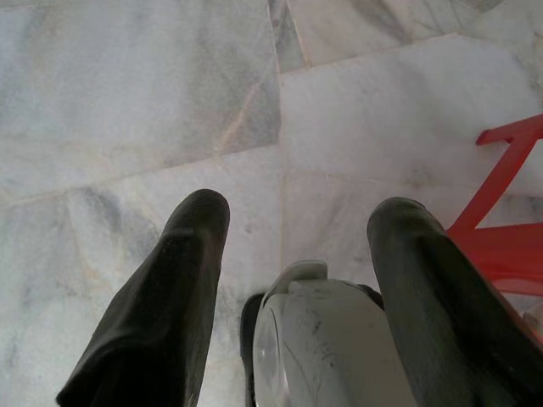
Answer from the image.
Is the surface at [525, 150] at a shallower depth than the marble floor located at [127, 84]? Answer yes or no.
Yes
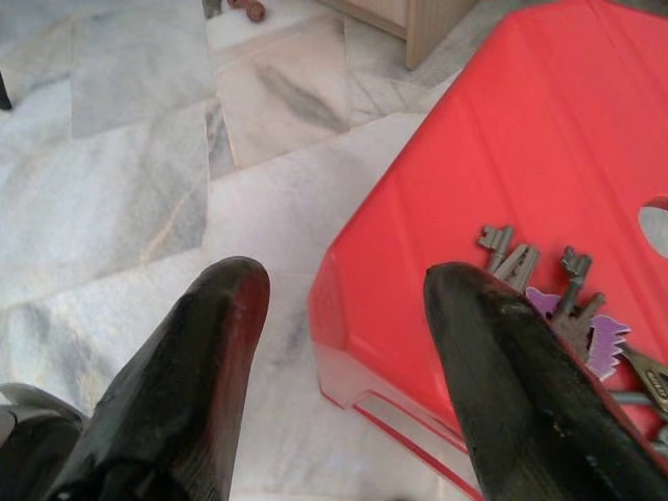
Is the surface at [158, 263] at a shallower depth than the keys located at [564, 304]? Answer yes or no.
No
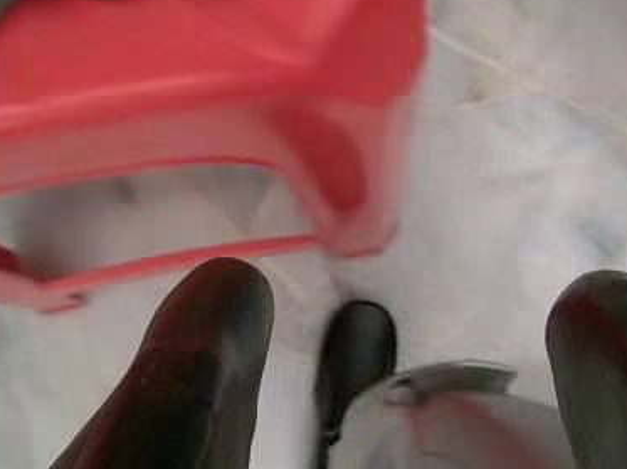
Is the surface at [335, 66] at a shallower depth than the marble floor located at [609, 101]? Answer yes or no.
Yes
